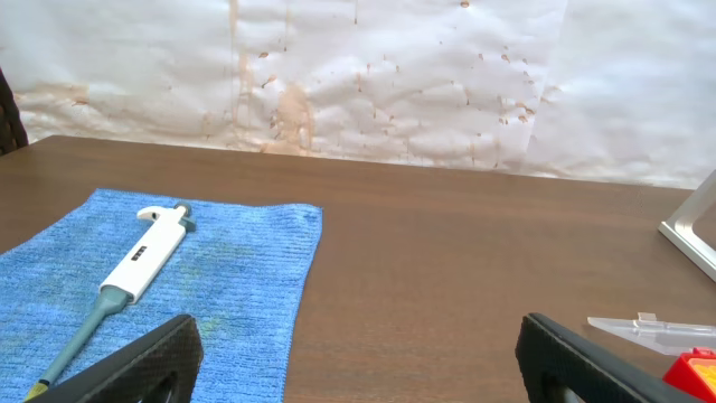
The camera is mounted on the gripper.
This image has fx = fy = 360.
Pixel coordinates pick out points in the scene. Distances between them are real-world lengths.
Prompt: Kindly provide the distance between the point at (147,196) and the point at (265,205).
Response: 14.3 cm

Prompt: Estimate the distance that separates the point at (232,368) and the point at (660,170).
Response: 71.2 cm

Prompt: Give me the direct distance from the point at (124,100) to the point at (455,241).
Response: 53.4 cm

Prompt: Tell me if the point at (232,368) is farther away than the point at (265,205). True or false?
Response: False

